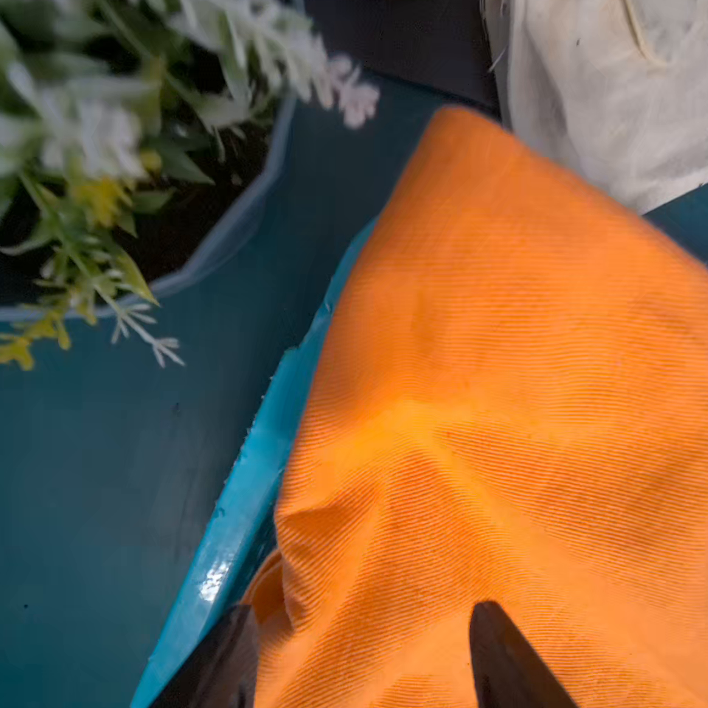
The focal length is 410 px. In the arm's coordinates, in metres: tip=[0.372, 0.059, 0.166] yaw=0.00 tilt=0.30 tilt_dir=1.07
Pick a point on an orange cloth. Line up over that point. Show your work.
Orange cloth: at (534, 459)
Going straight down, the gripper lands at: (352, 512)
Error right in the picture: about 0.062 m
Error up in the picture: about 0.010 m
Picture right, in the arm's axes = (cos(yaw), sin(yaw)) = (cos(0.00), sin(0.00)) = (1.000, 0.000)
Picture up, in the arm's axes = (-sin(yaw), cos(yaw)) = (0.000, 1.000)
Move = error right * picture right + error up * picture up = 0.062 * (1.000, 0.000) + 0.010 * (0.000, 1.000) = (0.062, 0.010) m
Target = tip + move = (0.372, 0.059) + (0.062, 0.010) = (0.434, 0.069) m
Length of the move = sqrt(0.062^2 + 0.010^2) = 0.063 m
Lined up already (within 0.02 m)? 0.063 >= 0.02, so no
